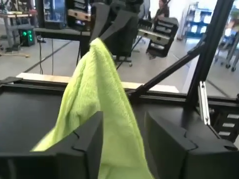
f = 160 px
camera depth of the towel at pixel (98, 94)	0.14 meters
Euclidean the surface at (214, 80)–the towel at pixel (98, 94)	3.82 meters
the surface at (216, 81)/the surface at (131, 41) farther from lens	The surface at (216, 81)
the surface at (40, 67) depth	3.12 meters
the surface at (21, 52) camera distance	3.85 meters
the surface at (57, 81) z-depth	0.69 meters
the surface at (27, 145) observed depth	0.36 meters
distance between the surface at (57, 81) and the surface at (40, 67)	2.80 meters
